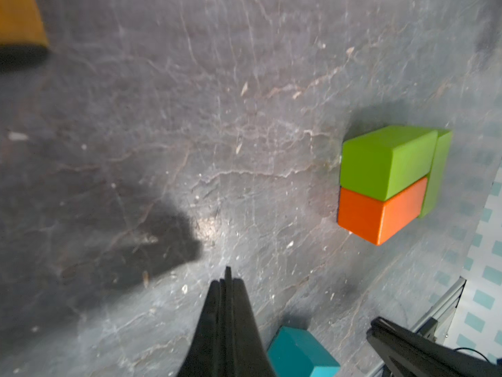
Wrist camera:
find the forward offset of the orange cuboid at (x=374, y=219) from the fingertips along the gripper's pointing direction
About 52 mm.

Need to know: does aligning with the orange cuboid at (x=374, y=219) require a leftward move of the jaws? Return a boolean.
false

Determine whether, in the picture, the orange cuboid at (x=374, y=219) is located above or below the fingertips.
Above.

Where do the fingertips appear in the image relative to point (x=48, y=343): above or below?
Above.

